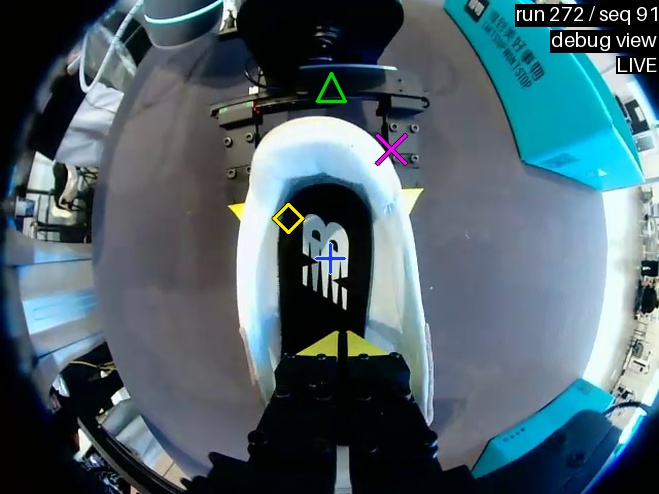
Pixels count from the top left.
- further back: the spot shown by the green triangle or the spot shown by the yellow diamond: The spot shown by the yellow diamond
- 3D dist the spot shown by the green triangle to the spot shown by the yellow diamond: 3.3 inches
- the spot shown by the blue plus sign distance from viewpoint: 5.2 inches
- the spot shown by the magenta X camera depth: 4.6 inches
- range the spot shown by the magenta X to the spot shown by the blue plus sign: 3.0 inches
